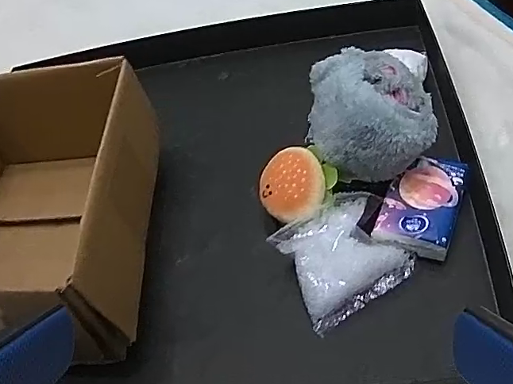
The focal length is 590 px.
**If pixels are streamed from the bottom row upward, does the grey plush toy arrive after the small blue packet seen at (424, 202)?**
Yes.

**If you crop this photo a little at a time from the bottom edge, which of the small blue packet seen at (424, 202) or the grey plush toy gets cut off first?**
The small blue packet.

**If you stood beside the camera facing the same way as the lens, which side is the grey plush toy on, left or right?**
Right.

